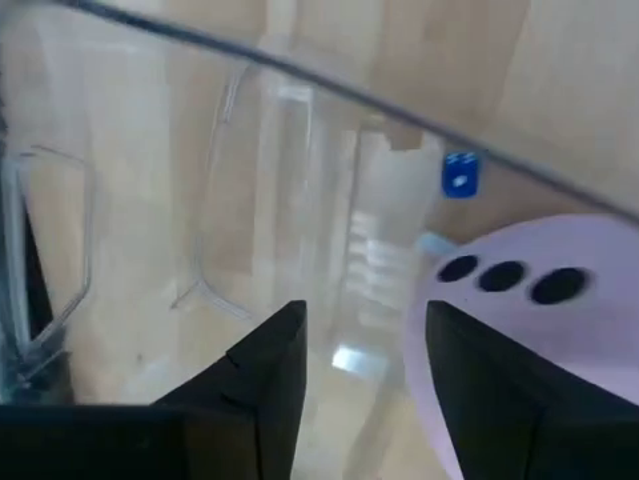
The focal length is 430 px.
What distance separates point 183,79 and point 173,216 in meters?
0.071

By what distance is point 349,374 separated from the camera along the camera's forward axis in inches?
9.46

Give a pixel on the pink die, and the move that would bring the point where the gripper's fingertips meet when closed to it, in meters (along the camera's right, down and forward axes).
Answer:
(558, 320), offset (0.056, 0.003, 0.011)

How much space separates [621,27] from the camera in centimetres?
14.1

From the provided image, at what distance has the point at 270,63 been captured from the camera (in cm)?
17.9

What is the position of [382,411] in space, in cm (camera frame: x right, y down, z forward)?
(3.6, 9.8, 24.6)

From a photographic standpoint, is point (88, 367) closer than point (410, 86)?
No

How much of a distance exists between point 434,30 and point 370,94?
0.106ft

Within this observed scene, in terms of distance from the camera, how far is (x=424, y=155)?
0.177m

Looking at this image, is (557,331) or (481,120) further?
(481,120)

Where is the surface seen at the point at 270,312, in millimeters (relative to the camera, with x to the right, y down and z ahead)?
(-27, 40, 238)

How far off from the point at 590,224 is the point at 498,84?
62 mm

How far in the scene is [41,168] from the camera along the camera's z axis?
23.7cm

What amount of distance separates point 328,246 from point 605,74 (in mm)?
128

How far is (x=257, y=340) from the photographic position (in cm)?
8.1

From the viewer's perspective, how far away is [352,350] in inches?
9.16

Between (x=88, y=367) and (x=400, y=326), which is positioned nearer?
(x=400, y=326)

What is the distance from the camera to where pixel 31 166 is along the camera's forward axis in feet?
0.782
